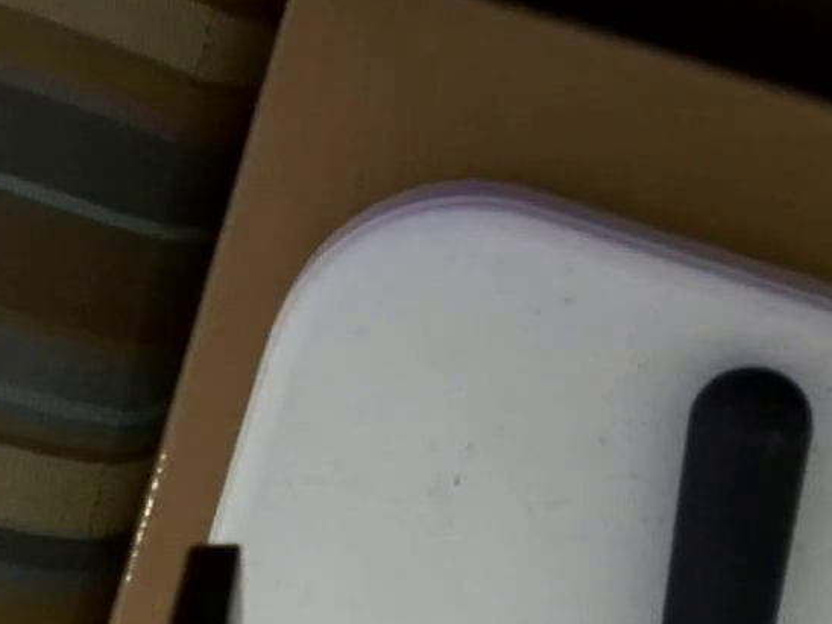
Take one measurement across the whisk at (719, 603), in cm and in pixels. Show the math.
Physical size ≈ 2.4 cm
Opposite edges: (664, 595), (778, 613)
Size in the image = √((778 − 664)² + (613 − 595)²) = 115 px
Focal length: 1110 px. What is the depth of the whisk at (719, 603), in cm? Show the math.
Distance = focal length × physical size ÷ size in the image = 1110 × 2.4 ÷ 115 = 23.2 cm
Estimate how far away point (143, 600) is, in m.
0.322
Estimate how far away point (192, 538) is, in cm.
30.7
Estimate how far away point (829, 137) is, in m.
0.248
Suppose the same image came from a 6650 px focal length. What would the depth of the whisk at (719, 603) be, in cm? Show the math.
Distance = focal length × physical size ÷ size in the image = 6650 × 2.4 ÷ 115 = 138.8 cm
